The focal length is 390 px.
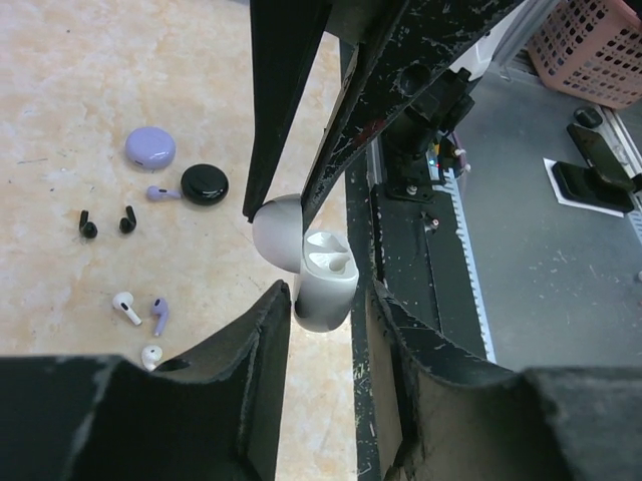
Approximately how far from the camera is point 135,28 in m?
0.515

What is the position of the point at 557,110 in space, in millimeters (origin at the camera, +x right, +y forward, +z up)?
(452, 759, 255)

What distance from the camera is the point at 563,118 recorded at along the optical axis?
752 millimetres

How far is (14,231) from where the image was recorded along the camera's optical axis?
0.345 metres

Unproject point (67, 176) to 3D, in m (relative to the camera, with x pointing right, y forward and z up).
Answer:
(-0.257, 0.386, 0.064)

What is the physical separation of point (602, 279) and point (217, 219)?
53.9cm

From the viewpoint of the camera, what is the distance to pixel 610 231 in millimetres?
619

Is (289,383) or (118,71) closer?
(289,383)

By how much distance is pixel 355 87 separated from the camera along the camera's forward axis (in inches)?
4.31

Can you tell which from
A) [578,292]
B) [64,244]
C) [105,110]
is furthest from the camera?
[578,292]

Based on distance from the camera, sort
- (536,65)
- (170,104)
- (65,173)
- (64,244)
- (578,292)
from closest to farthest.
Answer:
1. (64,244)
2. (65,173)
3. (170,104)
4. (578,292)
5. (536,65)

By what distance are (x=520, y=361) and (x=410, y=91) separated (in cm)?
43.6

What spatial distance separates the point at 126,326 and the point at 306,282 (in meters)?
0.270

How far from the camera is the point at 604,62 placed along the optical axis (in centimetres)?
72.0

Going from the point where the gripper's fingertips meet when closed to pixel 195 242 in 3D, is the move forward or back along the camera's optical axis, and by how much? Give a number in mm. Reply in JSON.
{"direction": "forward", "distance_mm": 246}

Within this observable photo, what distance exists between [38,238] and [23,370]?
1.285 feet

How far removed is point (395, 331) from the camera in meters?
0.099

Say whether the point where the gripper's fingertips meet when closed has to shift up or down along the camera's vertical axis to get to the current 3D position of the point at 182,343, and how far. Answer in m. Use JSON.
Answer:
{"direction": "down", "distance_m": 0.071}

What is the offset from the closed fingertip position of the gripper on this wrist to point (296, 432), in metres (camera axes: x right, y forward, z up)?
(-0.027, 0.190, -0.147)

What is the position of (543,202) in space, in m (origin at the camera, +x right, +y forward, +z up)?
(0.335, 0.602, 0.059)

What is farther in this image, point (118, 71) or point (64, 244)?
point (118, 71)

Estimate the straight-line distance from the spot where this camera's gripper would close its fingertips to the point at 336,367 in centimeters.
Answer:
25.2

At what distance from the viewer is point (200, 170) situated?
0.416m

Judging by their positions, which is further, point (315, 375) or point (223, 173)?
point (223, 173)

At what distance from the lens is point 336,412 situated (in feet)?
1.175

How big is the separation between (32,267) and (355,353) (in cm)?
30.3

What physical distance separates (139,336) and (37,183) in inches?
7.24
